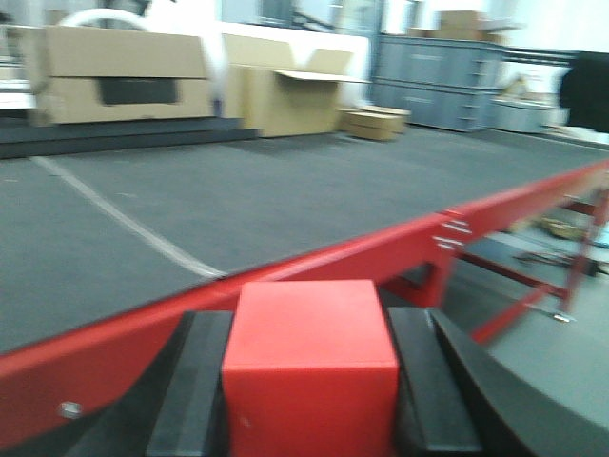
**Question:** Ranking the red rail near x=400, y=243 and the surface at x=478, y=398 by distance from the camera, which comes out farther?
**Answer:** The red rail near x=400, y=243

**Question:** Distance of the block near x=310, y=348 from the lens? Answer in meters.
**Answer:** Roughly 0.09 meters

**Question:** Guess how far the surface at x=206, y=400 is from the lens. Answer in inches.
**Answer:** Roughly 3 inches

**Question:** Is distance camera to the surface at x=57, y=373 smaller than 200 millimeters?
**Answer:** No

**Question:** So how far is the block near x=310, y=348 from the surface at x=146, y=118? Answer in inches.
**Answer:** Roughly 43 inches

